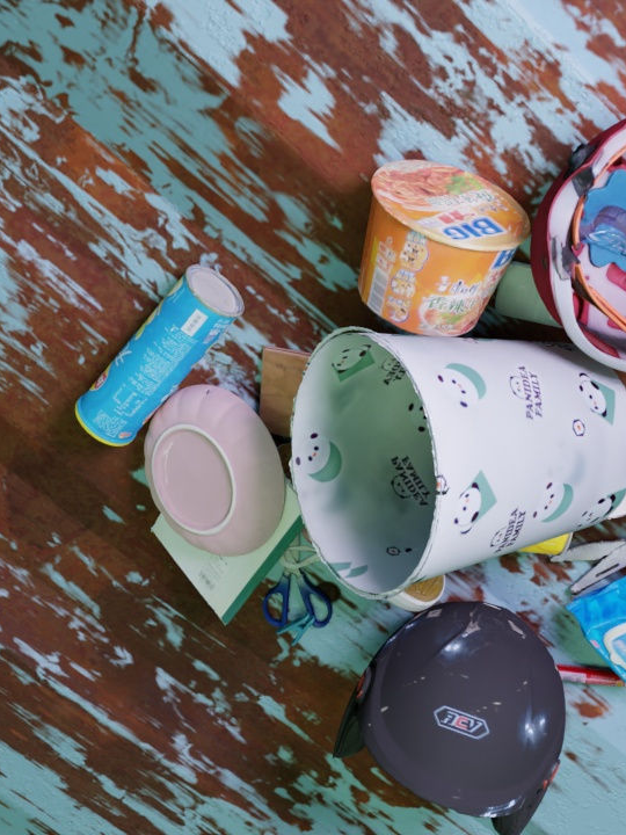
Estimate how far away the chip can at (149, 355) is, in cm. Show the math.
Opposite edges: (226, 277), (90, 435)
True size across the line of sight ~ 21.7 cm
Size in pixels = sqrt((226 - 90)**2 + (435 - 277)**2) = 208 px
Focal length ~ 1060 px
Distance from the camera = focal length * true size / size in pixels = 1060 * 21.7 / 208 = 110.6 cm
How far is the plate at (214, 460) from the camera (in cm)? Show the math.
Opposite edges: (215, 385), (215, 555)
True size across the line of sight ~ 18.1 cm
Size in pixels = 555 - 385 = 170 px
Distance from the camera = focal length * true size / size in pixels = 1060 * 18.1 / 170 = 112.9 cm
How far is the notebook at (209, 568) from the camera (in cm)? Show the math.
Opposite edges: (185, 575), (294, 491)
True size across the line of sight ~ 15.2 cm
Size in pixels = sqrt((294 - 185)**2 + (575 - 491)**2) = 138 px
Distance from the camera = focal length * true size / size in pixels = 1060 * 15.2 / 138 = 116.8 cm
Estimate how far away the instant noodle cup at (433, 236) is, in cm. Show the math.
Opposite edges: (441, 164), (441, 336)
True size across the line of sight ~ 15.9 cm
Size in pixels = 336 - 164 = 172 px
Distance from the camera = focal length * true size / size in pixels = 1060 * 15.9 / 172 = 98.0 cm
